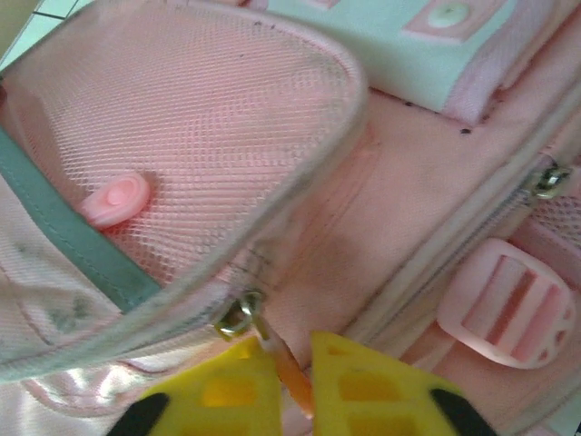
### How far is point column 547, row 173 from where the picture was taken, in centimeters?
9.8

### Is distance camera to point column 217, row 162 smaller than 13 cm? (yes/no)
Yes.

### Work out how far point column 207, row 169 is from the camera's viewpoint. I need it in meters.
0.102

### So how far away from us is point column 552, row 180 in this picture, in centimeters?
9.7

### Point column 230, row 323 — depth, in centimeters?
8.3

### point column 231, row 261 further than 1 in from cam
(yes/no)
Yes.

